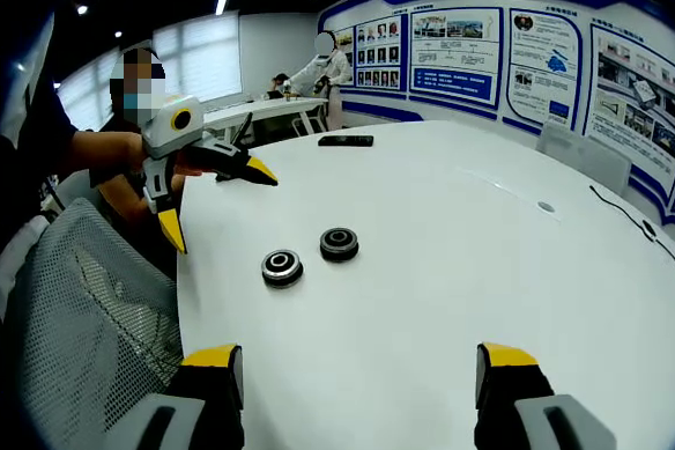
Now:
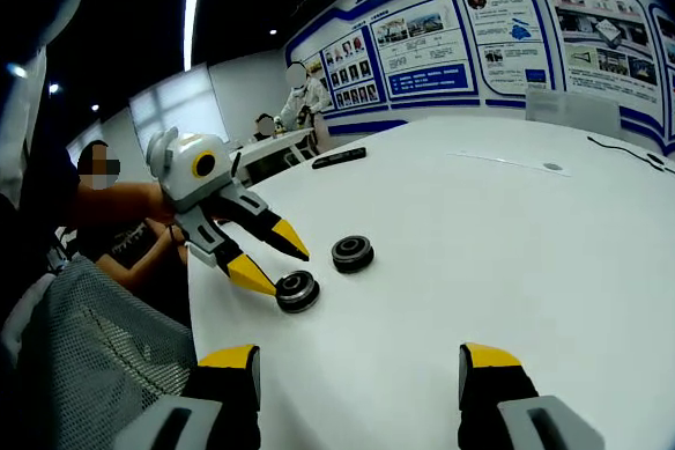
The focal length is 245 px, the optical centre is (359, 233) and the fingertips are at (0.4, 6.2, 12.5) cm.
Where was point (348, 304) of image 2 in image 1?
[330, 292]
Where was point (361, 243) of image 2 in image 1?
[349, 237]
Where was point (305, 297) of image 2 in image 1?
[289, 276]
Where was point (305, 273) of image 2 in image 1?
[292, 253]
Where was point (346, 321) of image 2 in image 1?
[323, 306]
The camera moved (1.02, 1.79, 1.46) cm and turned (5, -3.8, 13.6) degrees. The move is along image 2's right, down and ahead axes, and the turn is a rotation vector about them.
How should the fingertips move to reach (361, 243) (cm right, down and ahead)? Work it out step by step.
Match in image 1: (349, 237)
Lens distortion: small
With the camera's turn undone = (349, 237) rotated by (-5, 3.8, -13.6) degrees = (369, 259)
Parallax in y = 259 - 243 = 16 px
Pixels from centre = 259 - 233 = 26 px
Depth = (focal length × move down - pixels from centre × move ahead) / parallax = (245 × 1.79 - 26 × 1.46) / 16 = (438.55 - 37.96) / 16 = 400.59 / 16 = 25.0 cm
Right of the camera = (x - centre x) × depth / focal length = (361 - 359) × 25.0 / 245 = 0.2 cm
Down from the camera = (y - centre y) × depth / focal length = (243 - 233) × 25.0 / 245 = 1.0 cm
From the fingertips = (right, down, depth) - fingertips = (0.2, 1.0, 25.0) - (0.4, 6.2, 12.5) = (-0.2, -5.2, 12.5) cm
If I closed now, would that point be between the fingertips? no
